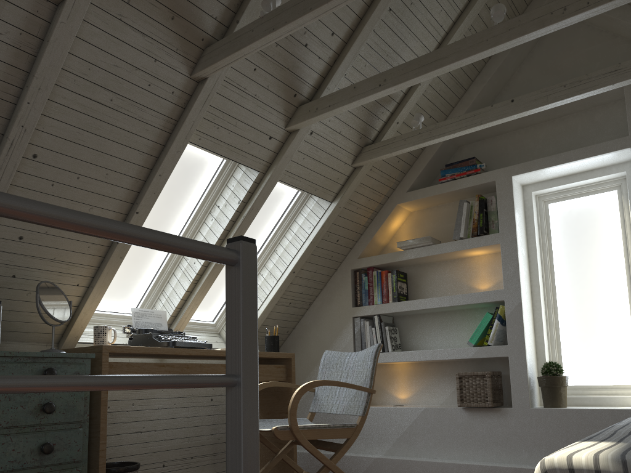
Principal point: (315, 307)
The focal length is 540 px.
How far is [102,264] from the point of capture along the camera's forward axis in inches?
101

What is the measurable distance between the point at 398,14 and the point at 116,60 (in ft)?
4.62

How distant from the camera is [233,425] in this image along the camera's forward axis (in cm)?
72

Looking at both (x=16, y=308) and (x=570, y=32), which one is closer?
(x=16, y=308)

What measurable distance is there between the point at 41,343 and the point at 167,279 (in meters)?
0.76

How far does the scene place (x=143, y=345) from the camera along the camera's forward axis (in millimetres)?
2742

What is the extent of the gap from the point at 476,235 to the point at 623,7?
139 centimetres

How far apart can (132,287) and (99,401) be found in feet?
3.22

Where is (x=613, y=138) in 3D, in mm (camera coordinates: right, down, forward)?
(1658, -939, 3016)

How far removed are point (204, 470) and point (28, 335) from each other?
4.55 ft

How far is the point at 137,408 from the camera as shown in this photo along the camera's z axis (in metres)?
3.08

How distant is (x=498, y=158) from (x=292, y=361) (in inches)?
71.5

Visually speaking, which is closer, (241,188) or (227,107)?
(227,107)

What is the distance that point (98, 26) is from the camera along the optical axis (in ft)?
6.23

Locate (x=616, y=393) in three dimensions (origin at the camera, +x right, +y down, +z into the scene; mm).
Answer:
(1647, 476, 2964)

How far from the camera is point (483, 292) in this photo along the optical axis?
3172 mm

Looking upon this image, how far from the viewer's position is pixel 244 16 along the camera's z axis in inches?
84.6

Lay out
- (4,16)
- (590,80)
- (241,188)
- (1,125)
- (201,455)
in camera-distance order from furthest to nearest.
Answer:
(201,455) → (241,188) → (590,80) → (1,125) → (4,16)

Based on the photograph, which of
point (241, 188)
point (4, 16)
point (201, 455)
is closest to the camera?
point (4, 16)

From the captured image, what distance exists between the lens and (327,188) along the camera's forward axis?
10.5ft

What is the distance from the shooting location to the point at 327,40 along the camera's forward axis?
2507mm

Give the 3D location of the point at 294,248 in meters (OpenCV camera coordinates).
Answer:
(-0.13, -0.37, 3.44)

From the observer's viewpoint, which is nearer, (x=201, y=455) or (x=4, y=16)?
(x=4, y=16)
